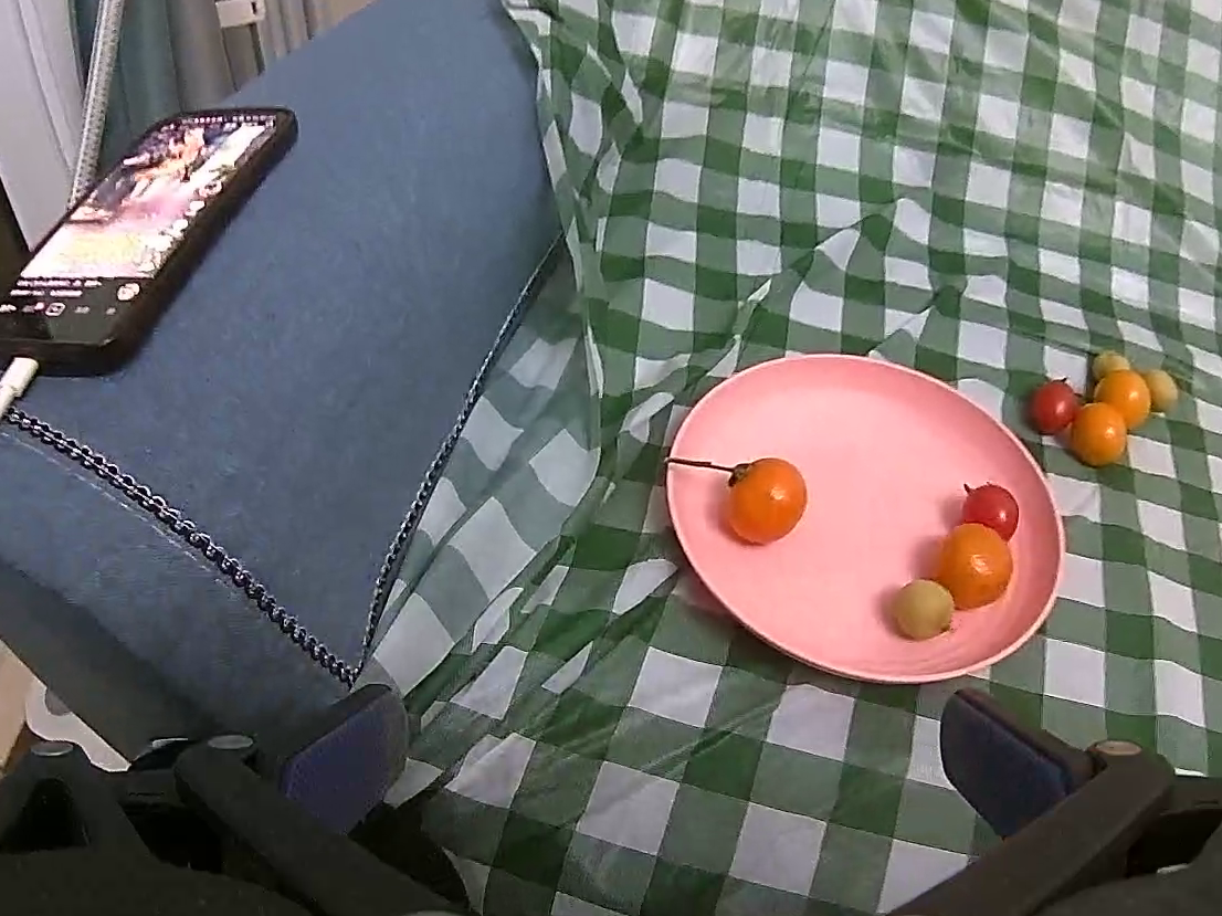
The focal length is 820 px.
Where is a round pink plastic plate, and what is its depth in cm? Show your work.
Location: (887, 448)
Opposite edges: (686, 419), (1044, 616)
Apparent size = √((1044 - 686)² + (616 - 419)²) = 409 px
True size ≈ 19.7 cm
Depth = focal length · true size / apparent size = 820 · 19.7 / 409 = 39.5 cm
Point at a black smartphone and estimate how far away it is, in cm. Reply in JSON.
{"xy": [102, 277], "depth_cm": 22.3}
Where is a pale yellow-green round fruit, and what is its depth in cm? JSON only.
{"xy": [918, 607], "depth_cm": 34.6}
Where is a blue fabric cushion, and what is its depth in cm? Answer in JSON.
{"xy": [286, 412], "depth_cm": 25.3}
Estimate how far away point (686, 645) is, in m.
0.350
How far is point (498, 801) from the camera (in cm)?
29.9
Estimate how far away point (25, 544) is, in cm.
18.1
